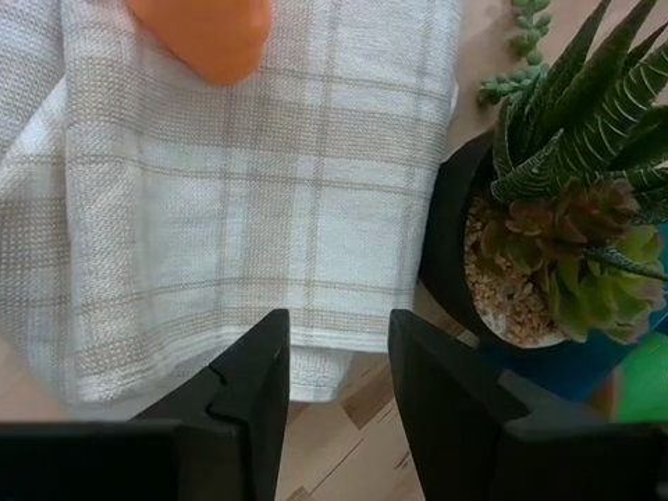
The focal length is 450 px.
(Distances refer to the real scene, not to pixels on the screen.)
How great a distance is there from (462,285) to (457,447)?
0.378ft

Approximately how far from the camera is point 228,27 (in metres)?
0.135

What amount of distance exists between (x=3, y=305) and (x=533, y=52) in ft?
0.841

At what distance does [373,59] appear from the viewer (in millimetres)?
177

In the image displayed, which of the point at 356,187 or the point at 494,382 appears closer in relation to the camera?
the point at 494,382

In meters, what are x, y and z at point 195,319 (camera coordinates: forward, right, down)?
(0.159, -0.050, 0.025)

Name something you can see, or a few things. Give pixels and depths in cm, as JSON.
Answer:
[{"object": "white towel", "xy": [206, 209], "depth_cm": 16.2}]

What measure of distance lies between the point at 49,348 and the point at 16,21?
9.6cm

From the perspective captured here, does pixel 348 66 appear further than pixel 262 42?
Yes

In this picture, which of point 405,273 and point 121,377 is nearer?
point 121,377

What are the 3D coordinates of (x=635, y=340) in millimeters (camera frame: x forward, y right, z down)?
(197, 127, 38)

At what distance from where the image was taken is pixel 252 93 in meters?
0.166

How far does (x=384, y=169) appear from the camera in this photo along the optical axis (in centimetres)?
18.0

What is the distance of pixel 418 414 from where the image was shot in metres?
0.087

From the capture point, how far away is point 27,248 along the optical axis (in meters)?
0.116

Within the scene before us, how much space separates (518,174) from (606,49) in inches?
1.68

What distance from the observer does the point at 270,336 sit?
0.087 m

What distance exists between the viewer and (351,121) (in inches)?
7.01
